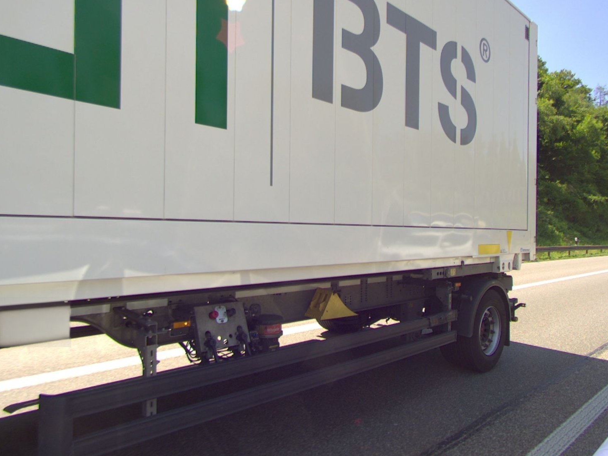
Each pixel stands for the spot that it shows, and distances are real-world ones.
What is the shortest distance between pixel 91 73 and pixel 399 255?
245 cm

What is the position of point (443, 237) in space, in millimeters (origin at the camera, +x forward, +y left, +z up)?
(3774, -1254, -85)

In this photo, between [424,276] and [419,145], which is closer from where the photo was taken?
[419,145]

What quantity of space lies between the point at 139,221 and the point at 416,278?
3297mm

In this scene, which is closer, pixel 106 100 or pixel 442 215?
pixel 106 100

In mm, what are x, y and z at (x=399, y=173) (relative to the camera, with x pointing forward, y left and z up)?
(3354, -770, 425)

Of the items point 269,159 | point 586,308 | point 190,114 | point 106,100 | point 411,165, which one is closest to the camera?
point 106,100

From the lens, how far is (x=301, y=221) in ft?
8.67

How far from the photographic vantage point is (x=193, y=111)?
84.0 inches

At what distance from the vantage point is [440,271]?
13.0ft

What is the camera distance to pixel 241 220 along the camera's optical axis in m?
2.32

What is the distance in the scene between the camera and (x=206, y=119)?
217 centimetres

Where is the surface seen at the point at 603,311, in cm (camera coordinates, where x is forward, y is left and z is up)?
(810, -575, -154)

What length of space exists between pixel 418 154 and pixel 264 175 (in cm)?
163

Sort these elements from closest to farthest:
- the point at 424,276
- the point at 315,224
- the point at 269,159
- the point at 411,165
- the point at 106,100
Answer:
the point at 106,100 < the point at 269,159 < the point at 315,224 < the point at 411,165 < the point at 424,276

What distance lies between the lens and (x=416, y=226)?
3.50m

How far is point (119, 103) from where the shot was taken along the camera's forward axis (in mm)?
1863

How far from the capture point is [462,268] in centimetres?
407

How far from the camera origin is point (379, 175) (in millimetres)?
3189

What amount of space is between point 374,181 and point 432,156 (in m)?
0.83

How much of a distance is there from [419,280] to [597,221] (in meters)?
66.2

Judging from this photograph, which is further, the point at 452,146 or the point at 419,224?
the point at 452,146

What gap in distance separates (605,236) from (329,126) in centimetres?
6022
